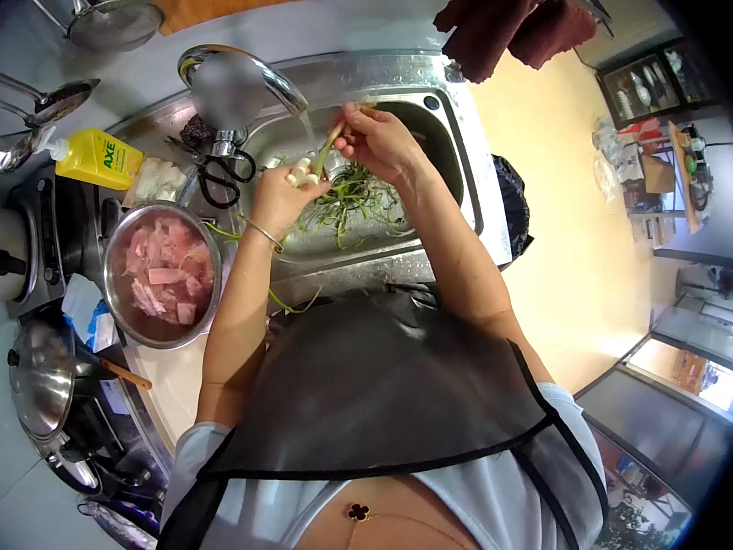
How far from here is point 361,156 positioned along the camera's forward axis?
321mm

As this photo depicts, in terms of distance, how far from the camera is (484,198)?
0.561m

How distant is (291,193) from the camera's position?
0.309m

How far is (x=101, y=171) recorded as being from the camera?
28.9 cm

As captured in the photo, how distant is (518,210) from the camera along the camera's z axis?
968 millimetres

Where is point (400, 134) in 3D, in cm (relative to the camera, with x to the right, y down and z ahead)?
(4.0, -15.0, 27.4)

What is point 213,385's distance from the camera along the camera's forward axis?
27.4 centimetres

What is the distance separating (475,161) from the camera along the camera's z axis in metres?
0.554

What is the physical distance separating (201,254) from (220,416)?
292 millimetres

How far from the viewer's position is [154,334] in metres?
0.408

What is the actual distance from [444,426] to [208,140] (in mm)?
568

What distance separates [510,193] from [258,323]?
1021 millimetres

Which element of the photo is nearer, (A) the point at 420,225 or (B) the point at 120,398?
(A) the point at 420,225

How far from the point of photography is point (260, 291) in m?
0.298

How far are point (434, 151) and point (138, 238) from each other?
66.1cm

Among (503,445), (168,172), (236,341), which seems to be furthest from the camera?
(168,172)

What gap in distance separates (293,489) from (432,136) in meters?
0.693

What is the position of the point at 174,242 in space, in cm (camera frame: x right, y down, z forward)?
(-32.4, -5.9, 39.7)

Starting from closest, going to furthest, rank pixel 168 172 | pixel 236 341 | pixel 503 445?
pixel 503 445 < pixel 236 341 < pixel 168 172

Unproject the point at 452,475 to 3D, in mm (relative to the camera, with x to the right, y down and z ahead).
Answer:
(62, 129, 144)

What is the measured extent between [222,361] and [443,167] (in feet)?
1.933
